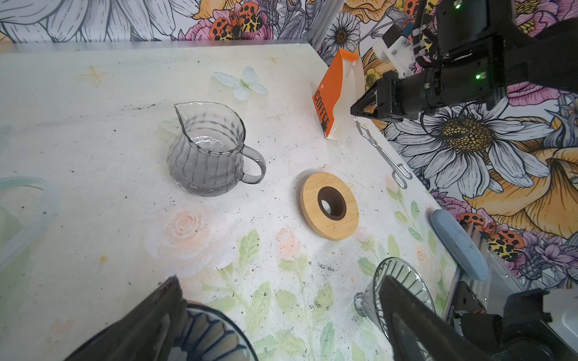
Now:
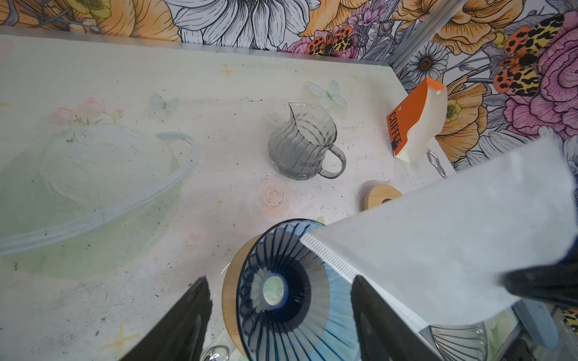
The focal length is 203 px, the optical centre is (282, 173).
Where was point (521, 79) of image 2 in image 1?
[423, 40]
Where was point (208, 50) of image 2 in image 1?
[64, 50]
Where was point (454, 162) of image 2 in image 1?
[383, 129]
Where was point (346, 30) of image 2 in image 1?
[251, 7]
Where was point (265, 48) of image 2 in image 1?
[154, 38]
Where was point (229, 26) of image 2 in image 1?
[86, 14]
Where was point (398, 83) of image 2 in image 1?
[319, 60]
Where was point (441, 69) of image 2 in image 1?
[356, 39]
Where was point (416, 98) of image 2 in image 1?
[334, 73]
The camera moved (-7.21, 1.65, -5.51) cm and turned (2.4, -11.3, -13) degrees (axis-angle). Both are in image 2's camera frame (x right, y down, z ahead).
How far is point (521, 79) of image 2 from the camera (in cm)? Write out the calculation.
In image 1: (423, 40)
Lens distortion: small, but non-square pixels can throw off triangulation
Depth by eye ≈ 50.0 cm
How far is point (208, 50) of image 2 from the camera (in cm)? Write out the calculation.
In image 1: (64, 50)
Lens distortion: small, but non-square pixels can throw off triangulation
Depth by eye ≈ 44.8 cm
